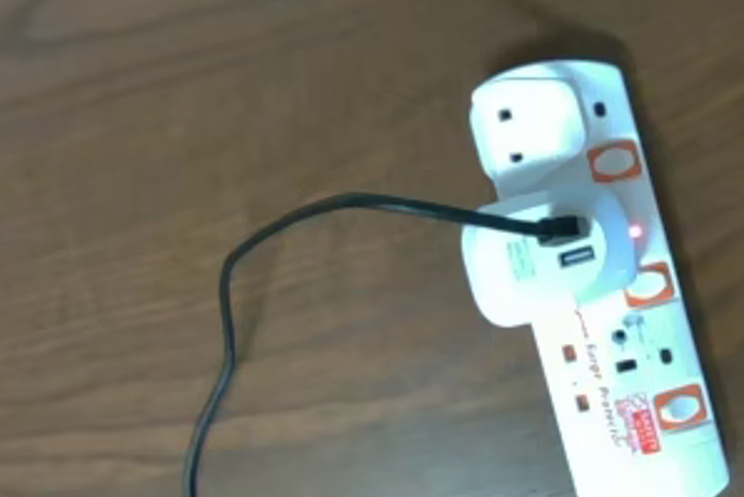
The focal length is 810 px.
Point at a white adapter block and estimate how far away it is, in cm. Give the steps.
Pixel: (600, 300)
Endpoints: (494, 323), (675, 274)
Apparent size = √((675 - 494)² + (323 - 274)²) = 188 px
Actual size ≈ 8.2 cm
Distance from the camera = focal length · actual size / apparent size = 810 · 8.2 / 188 = 35.3 cm
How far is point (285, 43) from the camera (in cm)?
40.1
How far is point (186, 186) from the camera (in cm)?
41.5
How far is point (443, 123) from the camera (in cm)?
38.7
